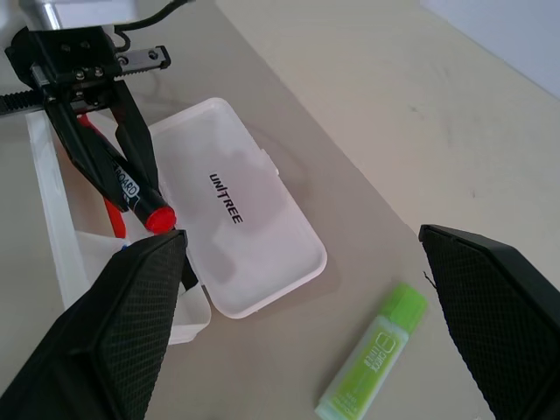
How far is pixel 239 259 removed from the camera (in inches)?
9.74

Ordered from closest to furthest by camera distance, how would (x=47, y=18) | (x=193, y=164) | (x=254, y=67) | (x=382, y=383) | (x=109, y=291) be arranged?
1. (x=109, y=291)
2. (x=47, y=18)
3. (x=382, y=383)
4. (x=193, y=164)
5. (x=254, y=67)

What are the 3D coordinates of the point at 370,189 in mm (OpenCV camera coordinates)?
(86, -18, 310)

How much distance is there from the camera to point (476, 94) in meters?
0.428

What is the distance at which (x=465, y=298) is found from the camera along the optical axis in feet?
0.258

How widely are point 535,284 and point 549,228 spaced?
31.4 cm

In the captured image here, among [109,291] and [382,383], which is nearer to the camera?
[109,291]

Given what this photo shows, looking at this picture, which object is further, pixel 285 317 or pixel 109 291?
pixel 285 317

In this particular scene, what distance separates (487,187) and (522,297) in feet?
1.034

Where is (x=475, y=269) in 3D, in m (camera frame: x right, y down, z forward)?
(0.044, 0.013, 0.075)

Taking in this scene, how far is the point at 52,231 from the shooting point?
168mm

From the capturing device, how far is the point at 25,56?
17.5cm

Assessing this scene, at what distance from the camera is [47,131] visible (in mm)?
201

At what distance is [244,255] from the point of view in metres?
0.250

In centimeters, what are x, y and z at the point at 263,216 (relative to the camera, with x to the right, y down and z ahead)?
(-0.9, 0.5, 27.3)

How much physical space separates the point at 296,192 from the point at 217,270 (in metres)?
0.099

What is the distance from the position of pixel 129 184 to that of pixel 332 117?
24.2 cm

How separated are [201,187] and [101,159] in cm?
10.2

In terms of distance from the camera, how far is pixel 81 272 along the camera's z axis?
0.502 ft

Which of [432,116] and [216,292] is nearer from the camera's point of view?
[216,292]

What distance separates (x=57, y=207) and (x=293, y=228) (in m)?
0.157

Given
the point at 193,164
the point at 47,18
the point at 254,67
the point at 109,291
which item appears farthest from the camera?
the point at 254,67

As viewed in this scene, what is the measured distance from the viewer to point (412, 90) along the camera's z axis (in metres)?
0.416
